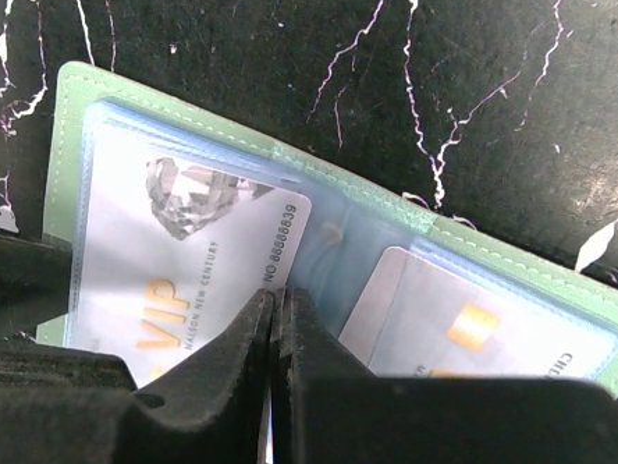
- Where in the image do you see the VIP card, and how far from the camera (in centimetres)?
= [166, 265], 15 centimeters
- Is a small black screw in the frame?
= no
